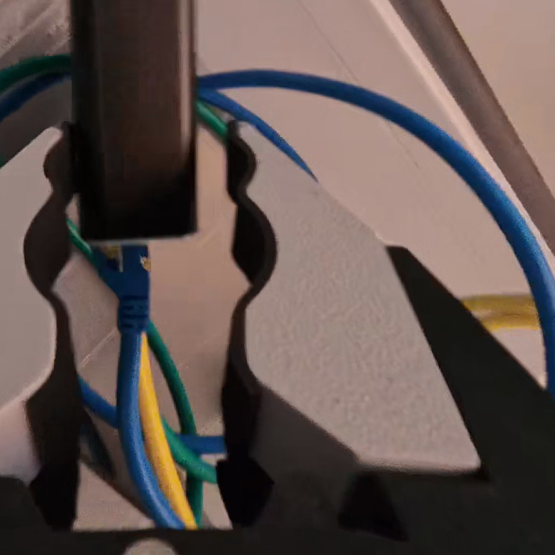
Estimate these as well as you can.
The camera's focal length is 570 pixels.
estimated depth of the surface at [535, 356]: 368 millimeters
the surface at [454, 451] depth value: 74 millimeters
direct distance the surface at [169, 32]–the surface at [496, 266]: 268 millimeters
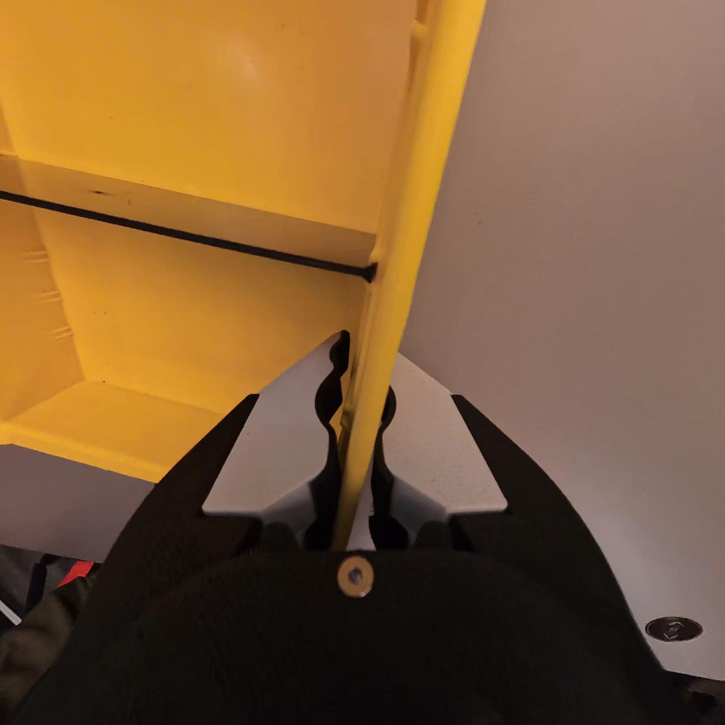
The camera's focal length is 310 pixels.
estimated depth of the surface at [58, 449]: 180 millimeters
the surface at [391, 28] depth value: 109 millimeters
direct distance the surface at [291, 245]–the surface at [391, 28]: 83 millimeters
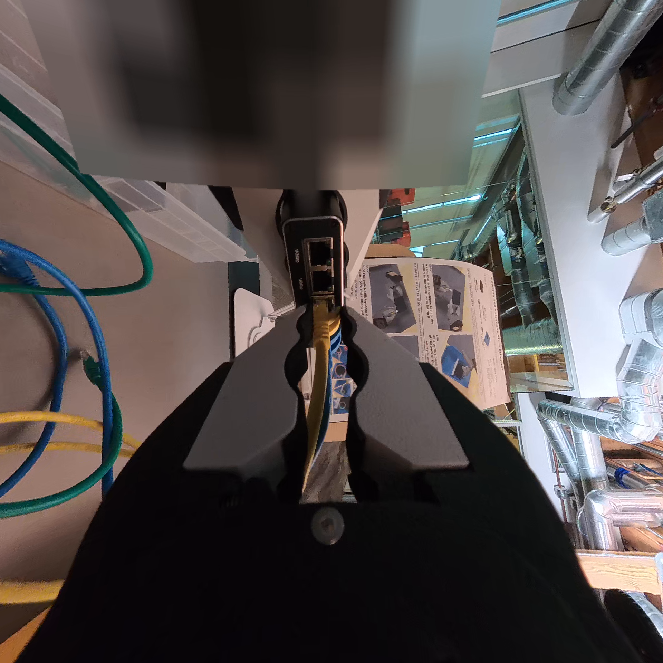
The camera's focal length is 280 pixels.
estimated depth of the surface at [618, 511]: 2394 millimeters
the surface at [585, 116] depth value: 2506 millimeters
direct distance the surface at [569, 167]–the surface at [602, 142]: 322 millimeters
